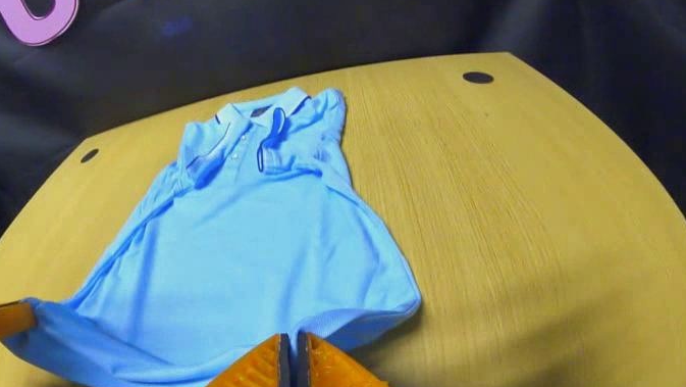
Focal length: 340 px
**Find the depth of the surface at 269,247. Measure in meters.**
0.303 m

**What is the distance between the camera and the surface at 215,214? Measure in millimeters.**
348 mm

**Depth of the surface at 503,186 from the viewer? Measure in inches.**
12.5 in

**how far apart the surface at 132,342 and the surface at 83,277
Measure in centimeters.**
14.8 cm

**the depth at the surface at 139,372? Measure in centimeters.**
18.1 cm

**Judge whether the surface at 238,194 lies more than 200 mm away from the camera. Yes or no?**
yes

